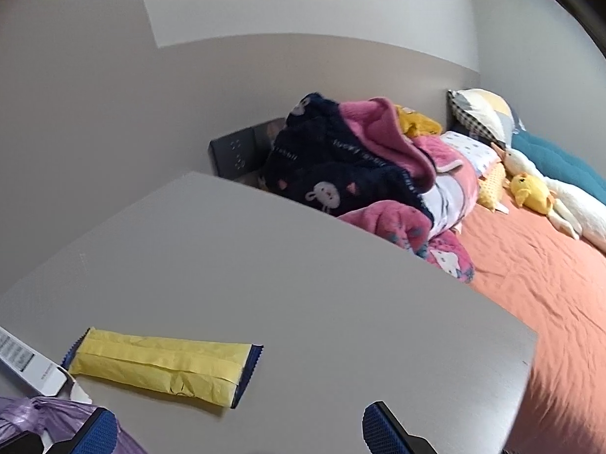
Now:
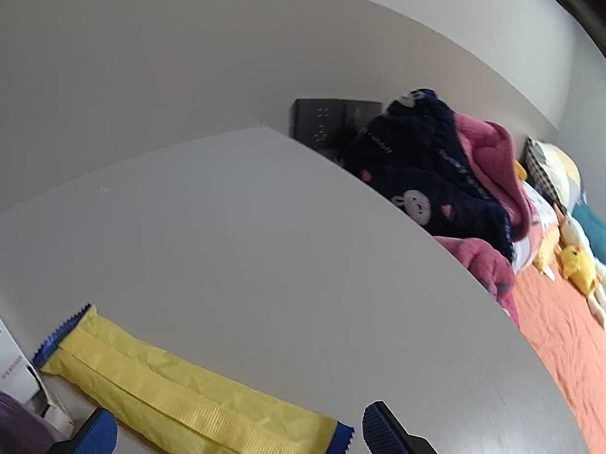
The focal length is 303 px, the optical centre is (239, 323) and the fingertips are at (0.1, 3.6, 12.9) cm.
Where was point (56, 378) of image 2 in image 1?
[77, 376]
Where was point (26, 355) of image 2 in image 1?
[55, 362]
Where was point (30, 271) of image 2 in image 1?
[44, 320]
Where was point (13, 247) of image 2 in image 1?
[26, 308]
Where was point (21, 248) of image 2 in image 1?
[33, 307]
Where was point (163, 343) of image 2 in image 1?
[138, 330]
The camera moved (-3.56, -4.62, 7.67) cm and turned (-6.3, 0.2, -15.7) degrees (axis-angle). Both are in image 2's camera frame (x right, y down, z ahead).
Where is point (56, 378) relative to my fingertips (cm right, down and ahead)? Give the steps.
In image 1: (77, 376)
Lens distortion: too large to triangulate
Estimated depth ≈ 13.7 cm
Right of the camera ≈ -9.7 cm
Down from the camera ≈ 2.9 cm
Offset = (right, down, depth) - fingertips = (-9.7, 2.9, 13.7) - (0.1, 3.6, 12.9) = (-9.8, -0.7, 0.8) cm
Would closing now pinch that exact spot? no
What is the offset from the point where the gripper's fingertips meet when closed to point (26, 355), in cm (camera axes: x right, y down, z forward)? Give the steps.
In image 1: (55, 362)
Lens distortion: too large to triangulate
Estimated depth ≈ 14.5 cm
Right of the camera ≈ -12.6 cm
Down from the camera ≈ 1.9 cm
Offset = (right, down, depth) - fingertips = (-12.6, 1.9, 14.5) - (0.1, 3.6, 12.9) = (-12.7, -1.7, 1.6) cm
Would closing now pinch that exact spot? no
